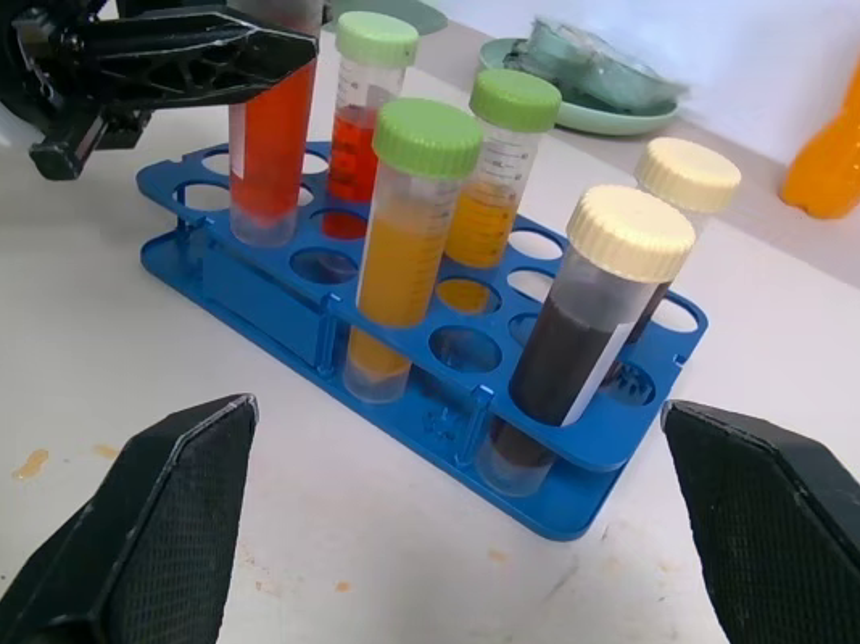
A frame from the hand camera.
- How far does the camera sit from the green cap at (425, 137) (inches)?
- 7.3in
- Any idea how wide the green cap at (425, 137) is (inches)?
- 1.3in
